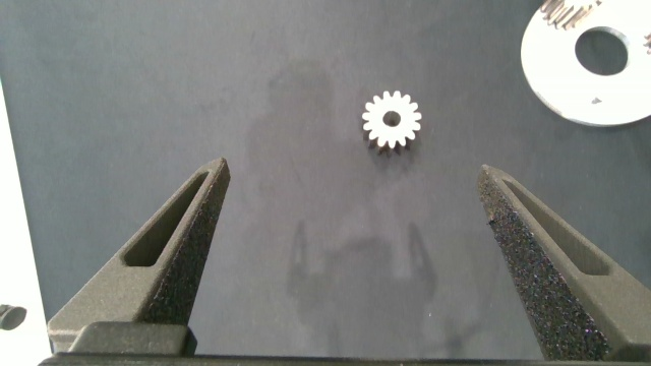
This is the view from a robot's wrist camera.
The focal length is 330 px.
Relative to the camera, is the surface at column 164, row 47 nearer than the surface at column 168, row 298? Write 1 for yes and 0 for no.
0
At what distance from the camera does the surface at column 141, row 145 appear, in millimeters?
Depth: 333 mm.
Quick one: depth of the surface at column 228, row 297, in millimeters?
About 305 mm from the camera.
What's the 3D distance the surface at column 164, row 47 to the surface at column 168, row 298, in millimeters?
I get 350 mm.
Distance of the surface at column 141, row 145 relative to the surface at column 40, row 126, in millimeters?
Straight line: 118 mm.
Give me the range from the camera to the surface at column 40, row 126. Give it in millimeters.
Roughly 345 mm from the viewpoint.
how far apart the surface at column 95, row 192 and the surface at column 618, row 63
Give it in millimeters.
I get 524 mm.
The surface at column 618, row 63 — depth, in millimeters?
309 mm from the camera.
